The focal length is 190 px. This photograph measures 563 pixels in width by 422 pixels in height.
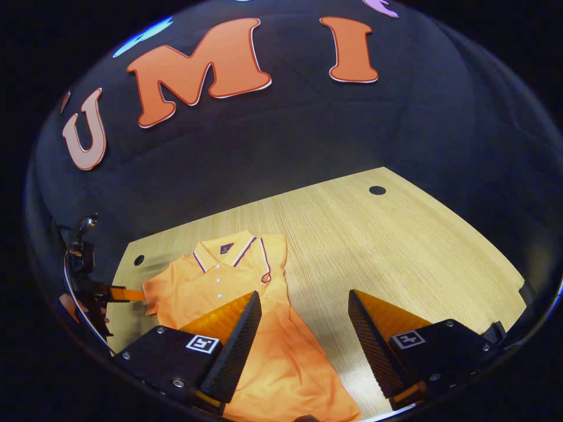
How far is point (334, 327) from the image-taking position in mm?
236

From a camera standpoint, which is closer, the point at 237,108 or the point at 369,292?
the point at 369,292

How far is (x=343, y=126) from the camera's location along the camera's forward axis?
1.586 ft

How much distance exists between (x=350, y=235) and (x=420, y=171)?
0.52 metres

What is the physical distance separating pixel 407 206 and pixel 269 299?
0.43m

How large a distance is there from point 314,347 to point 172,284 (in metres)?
0.35

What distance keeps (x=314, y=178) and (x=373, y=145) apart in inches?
9.58

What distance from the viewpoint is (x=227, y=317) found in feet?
0.33

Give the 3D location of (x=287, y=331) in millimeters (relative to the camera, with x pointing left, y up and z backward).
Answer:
(-5, -214, -240)

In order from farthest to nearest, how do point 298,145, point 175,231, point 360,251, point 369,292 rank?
1. point 175,231
2. point 298,145
3. point 360,251
4. point 369,292

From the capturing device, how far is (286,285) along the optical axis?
0.32m

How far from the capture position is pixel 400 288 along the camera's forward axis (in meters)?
0.26

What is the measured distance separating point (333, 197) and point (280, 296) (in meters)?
0.36

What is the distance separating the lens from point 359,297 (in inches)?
4.73

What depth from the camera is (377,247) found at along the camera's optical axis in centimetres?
35.1

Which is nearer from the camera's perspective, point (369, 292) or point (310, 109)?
point (369, 292)

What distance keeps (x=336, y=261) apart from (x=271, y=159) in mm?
361

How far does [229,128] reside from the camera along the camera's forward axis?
42.9cm

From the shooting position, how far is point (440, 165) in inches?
22.23

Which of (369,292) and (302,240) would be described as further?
(302,240)

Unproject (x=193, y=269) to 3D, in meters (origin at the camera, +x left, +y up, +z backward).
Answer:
(0.217, -0.159, -0.405)

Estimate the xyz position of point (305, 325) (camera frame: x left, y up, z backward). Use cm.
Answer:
(-3.4, -20.6, -24.7)

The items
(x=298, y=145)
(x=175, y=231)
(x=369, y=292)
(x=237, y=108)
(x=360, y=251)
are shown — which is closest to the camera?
(x=369, y=292)
